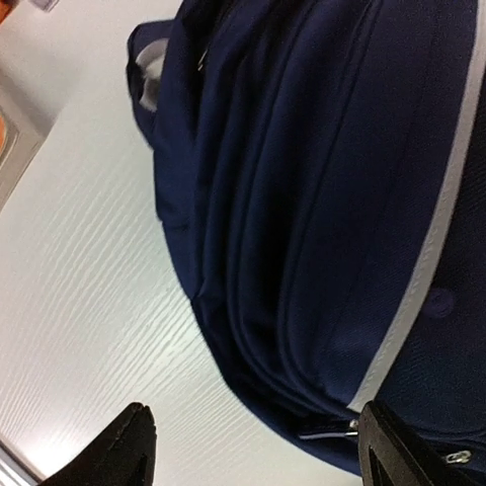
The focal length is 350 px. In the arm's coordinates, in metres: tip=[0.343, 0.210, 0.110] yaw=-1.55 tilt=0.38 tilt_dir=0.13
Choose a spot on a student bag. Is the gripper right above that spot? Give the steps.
Student bag: pixel (348, 203)
Spot straight below the gripper: (270, 346)
Gap right in the image ≈ 0.031 m
Gap up in the image ≈ 0.063 m
Image right, in the arm's axes = (cos(yaw), sin(yaw)) = (cos(-1.55), sin(-1.55)) = (0.021, -1.000)
Image up, in the arm's axes = (-sin(yaw), cos(yaw)) = (1.000, 0.021)
Move = gap right × image right + gap up × image up = 0.031 × (0.021, -1.000) + 0.063 × (1.000, 0.021) = (0.064, -0.030) m
Target = tip + move = (0.343, 0.210) + (0.064, -0.030) = (0.407, 0.180) m
Distance to move = √(0.064² + (-0.030)²) = 0.071 m
Lined up (within 0.02 m)? 0.071 ≥ 0.02, so no
